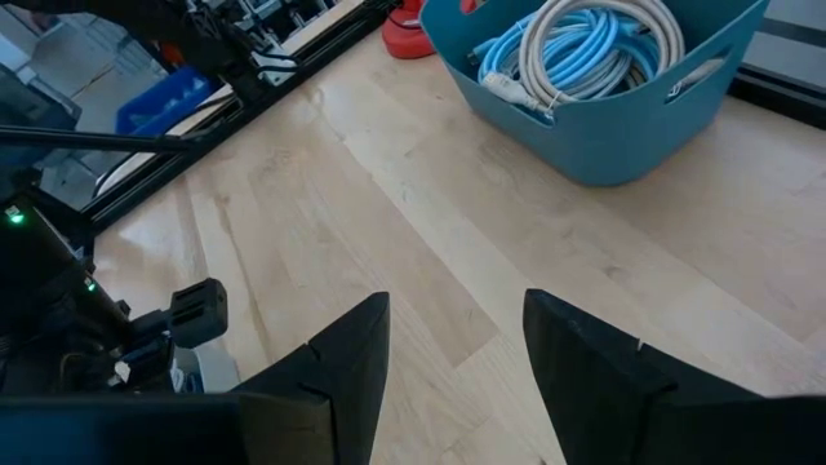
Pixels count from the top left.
How far is the teal bin @ (612, 136) from the end of the gripper fingers? In centimetres, please. Leave out the unit.
Answer: 25.0
